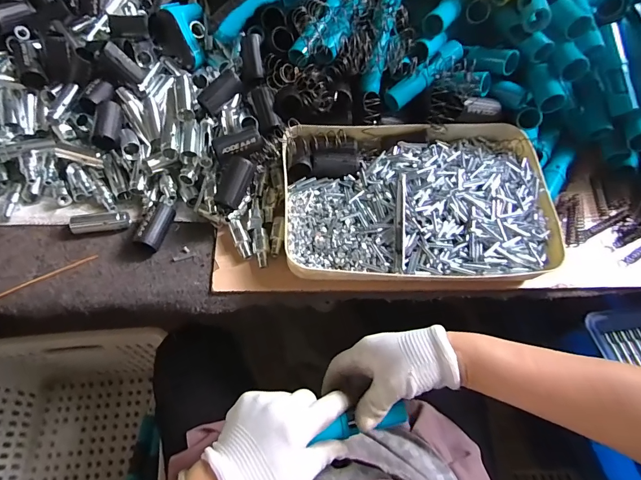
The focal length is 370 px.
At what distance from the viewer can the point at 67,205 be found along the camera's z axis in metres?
0.484

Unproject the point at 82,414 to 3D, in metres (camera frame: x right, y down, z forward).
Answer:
(-0.582, 0.426, 0.857)

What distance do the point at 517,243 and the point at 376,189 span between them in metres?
0.171

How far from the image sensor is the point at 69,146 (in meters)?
0.491

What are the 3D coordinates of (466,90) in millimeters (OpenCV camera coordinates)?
(184, -190, 488)

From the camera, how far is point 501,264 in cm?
43.7

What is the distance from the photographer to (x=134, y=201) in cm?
50.0

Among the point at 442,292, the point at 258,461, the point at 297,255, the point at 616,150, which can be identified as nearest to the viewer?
the point at 258,461

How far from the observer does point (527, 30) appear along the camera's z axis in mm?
491

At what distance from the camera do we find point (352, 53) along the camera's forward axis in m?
0.513

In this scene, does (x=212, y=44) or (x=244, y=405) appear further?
(x=212, y=44)

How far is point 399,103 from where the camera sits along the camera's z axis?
511 millimetres

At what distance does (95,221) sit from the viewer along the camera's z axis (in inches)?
18.09

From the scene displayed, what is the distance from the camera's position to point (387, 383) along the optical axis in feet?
1.132

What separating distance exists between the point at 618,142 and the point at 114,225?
2.269ft

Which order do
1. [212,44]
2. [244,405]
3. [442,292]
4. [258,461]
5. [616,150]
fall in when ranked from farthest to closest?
1. [212,44]
2. [616,150]
3. [442,292]
4. [244,405]
5. [258,461]

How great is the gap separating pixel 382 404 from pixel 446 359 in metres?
0.072

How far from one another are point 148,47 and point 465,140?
51.8 cm

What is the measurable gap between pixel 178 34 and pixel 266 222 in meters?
0.354

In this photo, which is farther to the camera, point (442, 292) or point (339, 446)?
point (442, 292)

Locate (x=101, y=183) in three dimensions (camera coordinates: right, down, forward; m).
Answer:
(-0.305, -0.078, 0.490)

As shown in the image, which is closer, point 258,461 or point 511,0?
point 258,461

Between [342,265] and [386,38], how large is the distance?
32.6cm
